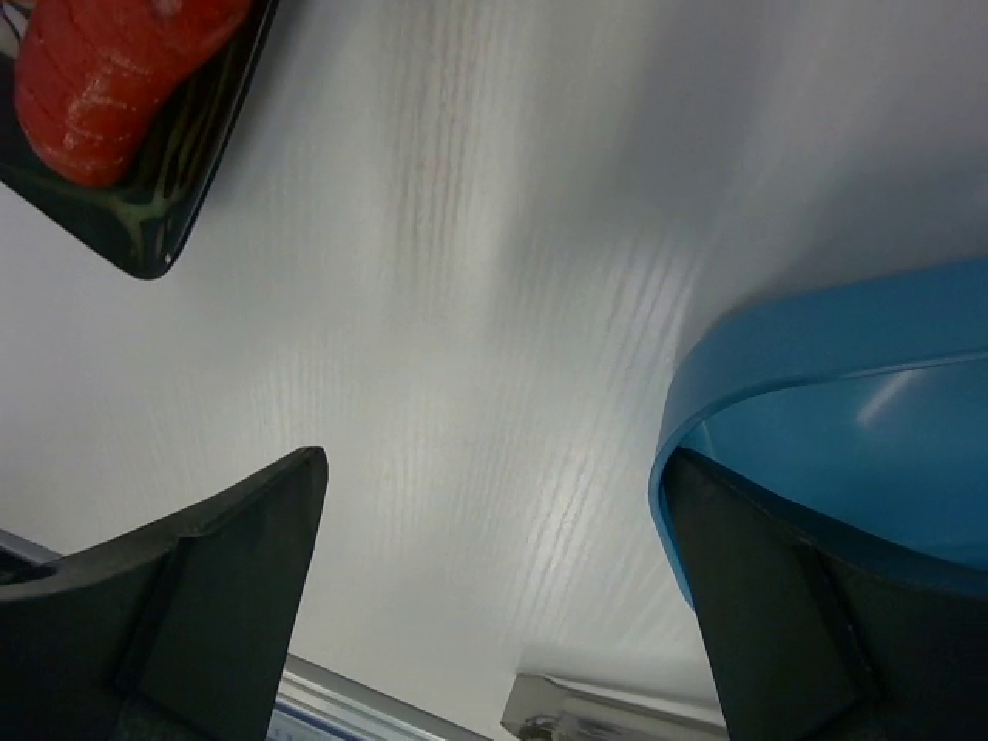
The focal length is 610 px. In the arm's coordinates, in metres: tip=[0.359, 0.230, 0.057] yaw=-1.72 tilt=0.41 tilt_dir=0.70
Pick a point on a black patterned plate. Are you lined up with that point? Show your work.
Black patterned plate: at (135, 223)
Where the gripper would land: (542, 356)
Offset right in the picture ≈ -0.120 m
Offset up in the picture ≈ 0.039 m
Picture right, in the arm's axes = (cos(yaw), sin(yaw)) = (cos(-1.72), sin(-1.72)) = (-0.149, -0.989)
Picture up, in the arm's axes = (-sin(yaw), cos(yaw)) = (0.989, -0.149)
Move = offset right × picture right + offset up × picture up = -0.120 × (-0.149, -0.989) + 0.039 × (0.989, -0.149) = (0.056, 0.113) m
Goal = tip + move = (0.359, 0.230) + (0.056, 0.113) = (0.415, 0.343) m
Distance to move = √(0.056² + 0.113²) = 0.126 m
Lined up (within 0.02 m)? 0.126 ≥ 0.02, so no
